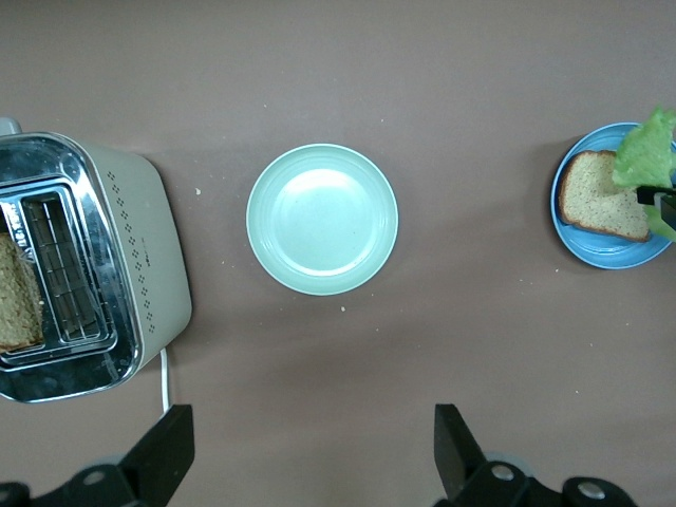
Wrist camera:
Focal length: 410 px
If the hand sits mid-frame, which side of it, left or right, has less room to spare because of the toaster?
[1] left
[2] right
1
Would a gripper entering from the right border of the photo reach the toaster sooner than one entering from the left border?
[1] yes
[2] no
2
